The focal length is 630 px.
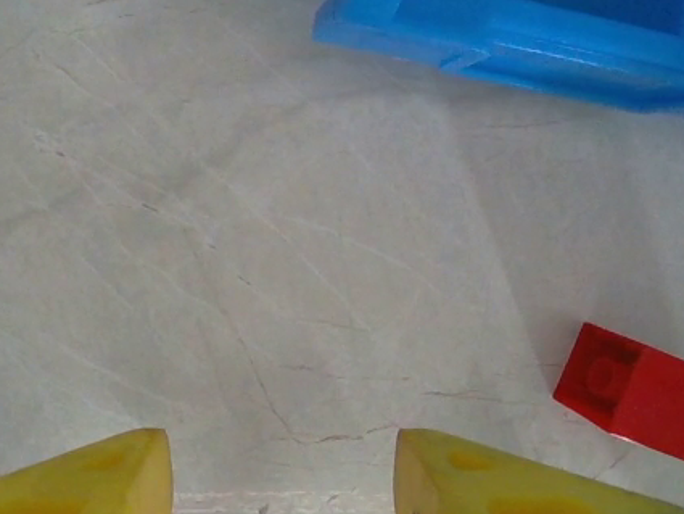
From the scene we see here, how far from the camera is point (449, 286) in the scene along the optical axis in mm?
231

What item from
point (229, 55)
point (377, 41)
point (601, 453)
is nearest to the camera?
point (377, 41)

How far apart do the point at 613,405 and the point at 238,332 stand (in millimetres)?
127

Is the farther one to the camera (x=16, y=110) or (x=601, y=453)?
(x=601, y=453)

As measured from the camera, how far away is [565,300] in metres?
0.244

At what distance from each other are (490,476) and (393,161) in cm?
15.2

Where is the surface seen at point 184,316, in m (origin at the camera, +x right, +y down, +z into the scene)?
(-0.052, 0.020, 0.206)

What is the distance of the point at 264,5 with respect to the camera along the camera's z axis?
0.198 meters

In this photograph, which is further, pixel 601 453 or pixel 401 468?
pixel 601 453

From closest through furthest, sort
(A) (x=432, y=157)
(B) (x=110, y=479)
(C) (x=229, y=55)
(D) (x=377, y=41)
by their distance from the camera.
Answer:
1. (B) (x=110, y=479)
2. (D) (x=377, y=41)
3. (C) (x=229, y=55)
4. (A) (x=432, y=157)

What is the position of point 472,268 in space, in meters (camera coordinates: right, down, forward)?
(0.046, 0.004, 0.232)

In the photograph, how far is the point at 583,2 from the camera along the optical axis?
22.4 centimetres

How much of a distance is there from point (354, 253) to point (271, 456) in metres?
0.076

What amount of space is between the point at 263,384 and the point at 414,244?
71mm

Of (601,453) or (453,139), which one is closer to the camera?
(453,139)

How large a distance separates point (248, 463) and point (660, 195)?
0.181 metres

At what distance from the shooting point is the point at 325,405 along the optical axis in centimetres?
22.5

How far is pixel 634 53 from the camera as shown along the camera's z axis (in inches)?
6.83

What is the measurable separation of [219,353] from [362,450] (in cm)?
6.4

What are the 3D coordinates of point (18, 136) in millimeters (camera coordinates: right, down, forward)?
(-100, -37, 184)

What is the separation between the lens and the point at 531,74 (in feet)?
0.630

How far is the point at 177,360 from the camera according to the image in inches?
8.18

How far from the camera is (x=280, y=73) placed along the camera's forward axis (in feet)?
0.666
